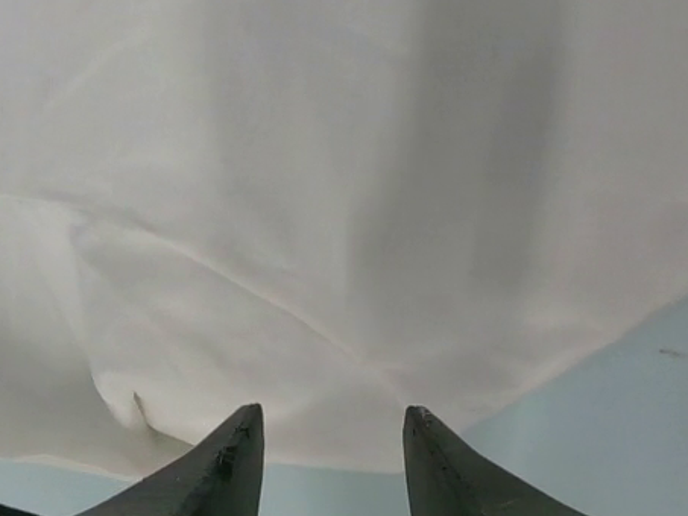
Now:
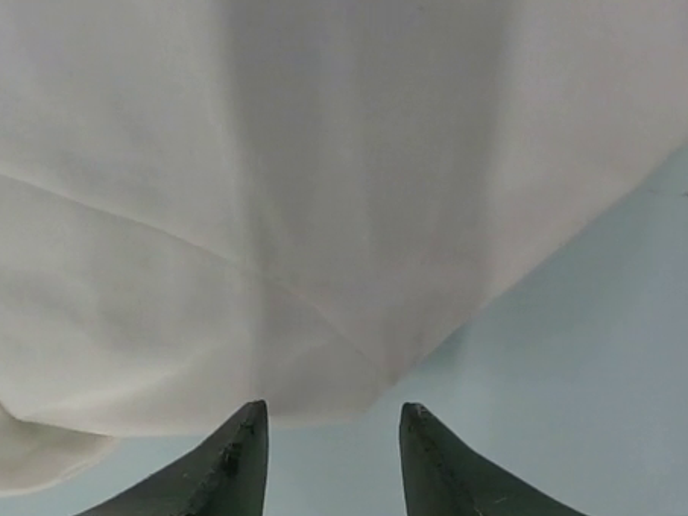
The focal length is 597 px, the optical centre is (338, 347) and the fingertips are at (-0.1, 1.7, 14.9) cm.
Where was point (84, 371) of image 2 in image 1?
[213, 404]
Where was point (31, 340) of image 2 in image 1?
[183, 375]
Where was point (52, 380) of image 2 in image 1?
[190, 406]
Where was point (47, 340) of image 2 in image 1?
[195, 377]
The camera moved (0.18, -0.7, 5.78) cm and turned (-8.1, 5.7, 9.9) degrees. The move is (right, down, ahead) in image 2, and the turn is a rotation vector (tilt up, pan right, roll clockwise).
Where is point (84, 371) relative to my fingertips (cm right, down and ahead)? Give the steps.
Match in image 1: (213, 404)
Lens distortion: small
Without the rotation = (213, 404) rotated by (8.1, -5.7, -9.9) degrees = (155, 346)
Parallax in x = 155 − 84 = 71 px
Pixels from centre = 155 − 338 = -183 px
Depth = (focal length × move right − pixels from centre × move ahead) ÷ parallax = (597 × 0.18 − (-183) × 5.78) ÷ 71 = (107.46 − (-1057.74)) ÷ 71 = 1165.2 ÷ 71 = 16.4 cm
Right of the camera = (x − centre x) × depth ÷ focal length = (84 − 338) × 16.4 ÷ 597 = -7.0 cm
Down from the camera = (y − centre y) × depth ÷ focal length = (371 − 347) × 16.4 ÷ 597 = 0.7 cm
Offset = (right, down, depth) − fingertips = (-7.0, 0.7, 16.4) − (-0.1, 1.7, 14.9) = (-6.9, -1.0, 1.5) cm
Between the fingers? no
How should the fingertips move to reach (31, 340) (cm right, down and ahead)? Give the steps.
Match in image 1: (183, 375)
Lens distortion: small
Without the rotation = (183, 375) rotated by (8.1, -5.7, -9.9) degrees = (118, 323)
Parallax in x = 118 − 31 = 87 px
Pixels from centre = 118 − 338 = -220 px
Depth = (focal length × move right − pixels from centre × move ahead) ÷ parallax = (597 × 0.18 − (-220) × 5.78) ÷ 87 = (107.46 − (-1271.6)) ÷ 87 = 1379.06 ÷ 87 = 15.9 cm
Right of the camera = (x − centre x) × depth ÷ focal length = (31 − 338) × 15.9 ÷ 597 = -8.2 cm
Down from the camera = (y − centre y) × depth ÷ focal length = (340 − 347) × 15.9 ÷ 597 = -0.2 cm
Offset = (right, down, depth) − fingertips = (-8.2, -0.2, 15.9) − (-0.1, 1.7, 14.9) = (-8.1, -1.9, 1.0) cm
Between the fingers? no
